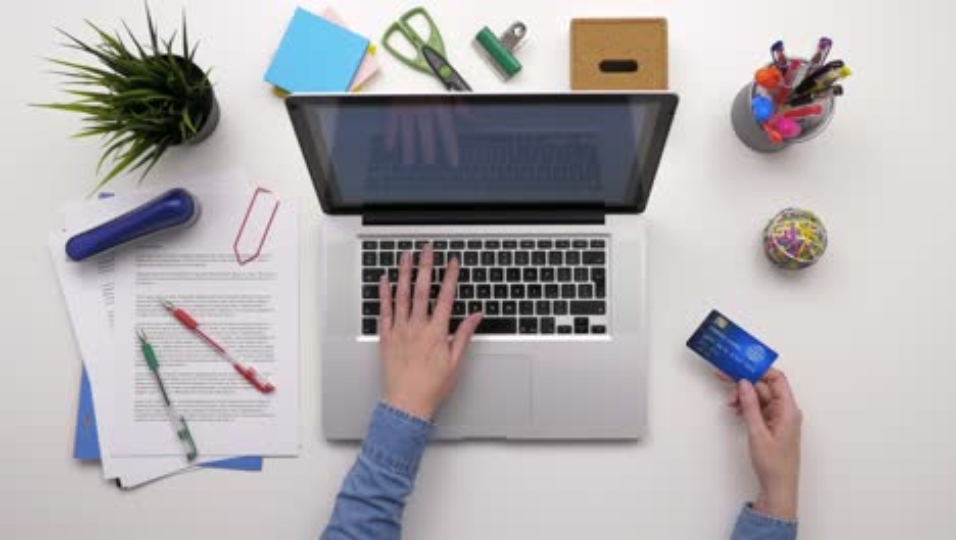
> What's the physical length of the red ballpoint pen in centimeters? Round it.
16
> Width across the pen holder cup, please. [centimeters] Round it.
10
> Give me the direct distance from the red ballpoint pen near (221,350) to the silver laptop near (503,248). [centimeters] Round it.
33
